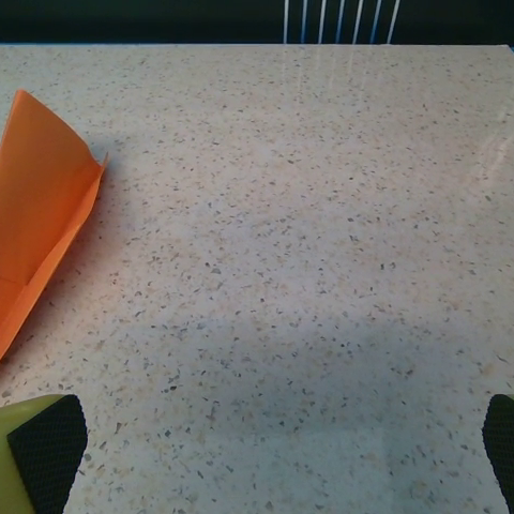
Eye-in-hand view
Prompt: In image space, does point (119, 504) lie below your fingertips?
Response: yes

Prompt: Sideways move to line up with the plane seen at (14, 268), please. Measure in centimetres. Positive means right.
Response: -13.5

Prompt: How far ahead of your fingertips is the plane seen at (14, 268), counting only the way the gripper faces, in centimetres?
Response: 11.8

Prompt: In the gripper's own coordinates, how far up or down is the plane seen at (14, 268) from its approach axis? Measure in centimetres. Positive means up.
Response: -2.4

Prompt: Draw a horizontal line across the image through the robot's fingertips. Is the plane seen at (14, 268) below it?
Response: no

